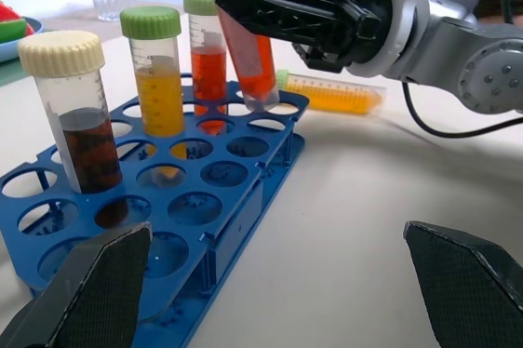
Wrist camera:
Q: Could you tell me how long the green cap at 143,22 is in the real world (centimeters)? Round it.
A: 3 cm
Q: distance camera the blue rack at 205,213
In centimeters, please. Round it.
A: 19 cm
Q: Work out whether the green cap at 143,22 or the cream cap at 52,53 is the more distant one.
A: the green cap
